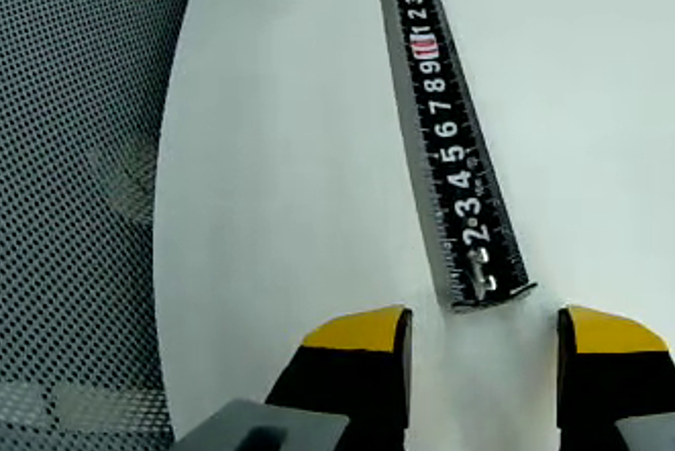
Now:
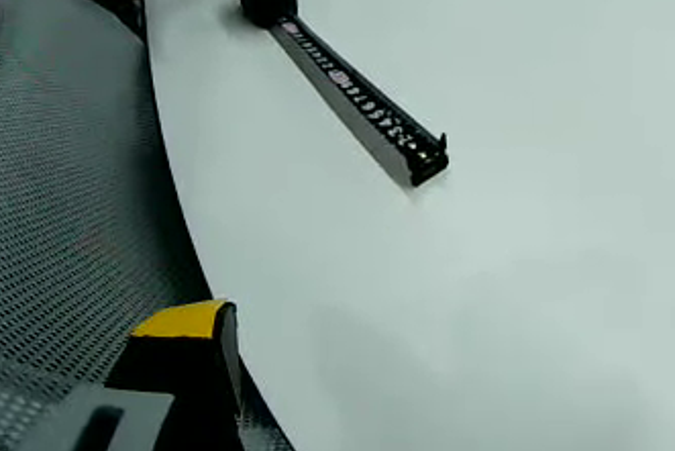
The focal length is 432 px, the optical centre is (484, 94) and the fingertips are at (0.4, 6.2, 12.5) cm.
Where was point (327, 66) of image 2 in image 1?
[416, 14]
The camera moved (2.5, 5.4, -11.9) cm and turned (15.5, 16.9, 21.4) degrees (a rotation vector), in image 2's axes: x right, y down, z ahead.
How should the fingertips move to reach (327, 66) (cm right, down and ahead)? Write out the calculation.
Match in image 1: (416, 14)
Lens distortion: small
With the camera's turn undone = (416, 14) rotated by (-15.5, -16.9, -21.4) degrees = (273, 187)
Shift in y = 187 - 66 = 121 px
Pixels from centre = 187 - 94 = 93 px
Depth = (focal length * move down - pixels from centre * move ahead) / shift = (432 * 5.4 - 93 * (-11.9)) / 121 = (2332.8 - (-1106.7)) / 121 = 3439.5 / 121 = 28.4 cm
Right of the camera: about -10.8 cm
Down from the camera: about -2.0 cm
From the fingertips = (right, down, depth) - fingertips = (-10.8, -2.0, 28.4) - (0.4, 6.2, 12.5) = (-11.2, -8.2, 15.9) cm
Would the fingertips close on that exact spot? no
